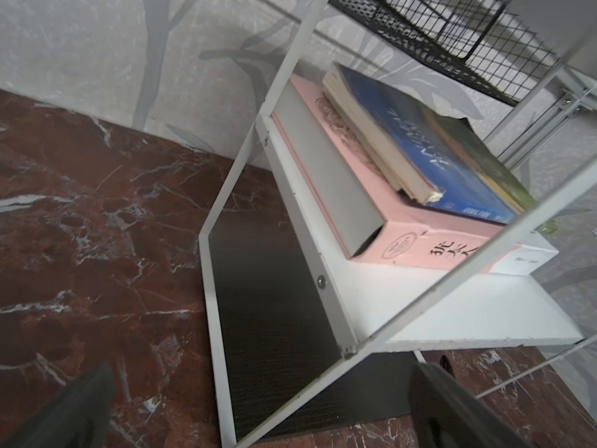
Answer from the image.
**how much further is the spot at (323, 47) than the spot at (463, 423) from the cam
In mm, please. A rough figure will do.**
416 mm

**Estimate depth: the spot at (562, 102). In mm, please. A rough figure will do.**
759 mm

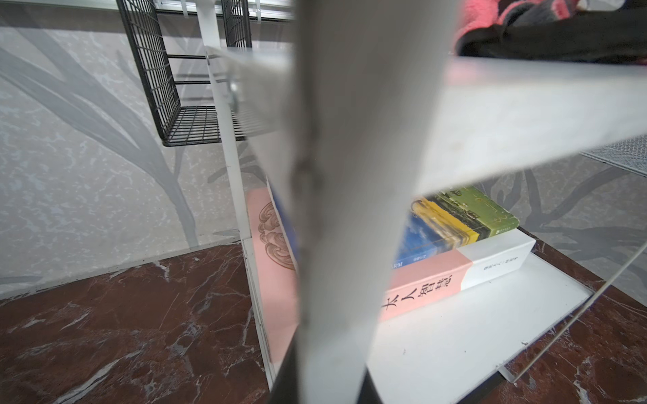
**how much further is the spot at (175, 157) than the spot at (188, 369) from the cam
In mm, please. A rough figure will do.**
91 mm

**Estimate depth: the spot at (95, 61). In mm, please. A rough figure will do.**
302 mm

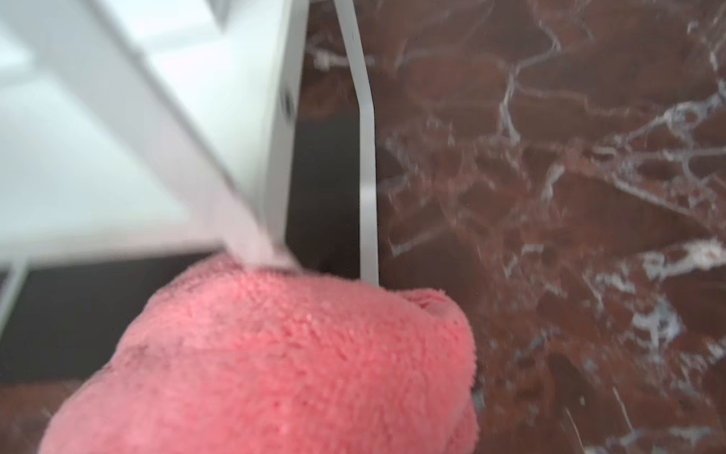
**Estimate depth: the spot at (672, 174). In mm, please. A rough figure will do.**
252 mm

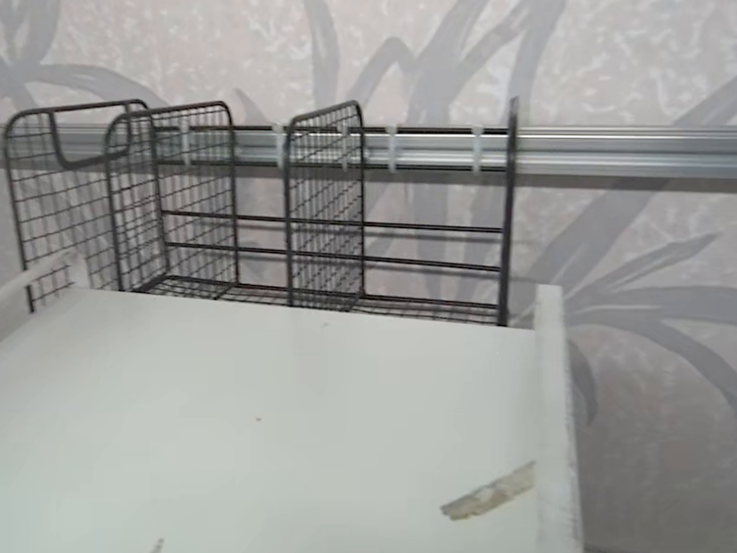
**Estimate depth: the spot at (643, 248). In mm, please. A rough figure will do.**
516 mm

